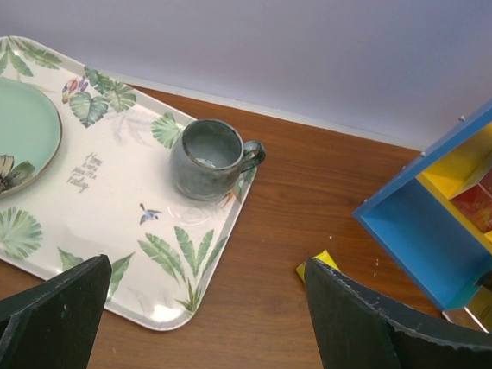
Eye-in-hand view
[request] Must the end effector translate rightward to align with the green plate at (1, 124)?
[reply] no
[request] Must the end effector translate rightward to align with the tray at (104, 198)?
[reply] no
[request] How far are you from the grey mug at (211, 155)? Measure from the fingertips. Give it in inches. Use a full sentence.
[reply] The gap between the jaw tips and the grey mug at (211, 155) is about 12.8 in.
[request] remaining end effector advance to the green plate at (1, 124), in inches? Use a full sentence.
[reply] Measured along the approach axis, the fingertips are short of the green plate at (1, 124) by 11.9 in.
[request] How far is it, along the gripper's heading, from the fingertips to the tray at (104, 198), in inches? Use a full sentence.
[reply] Depth-wise, along the approach, the tray at (104, 198) lies in front of the fingers by 9.0 in.
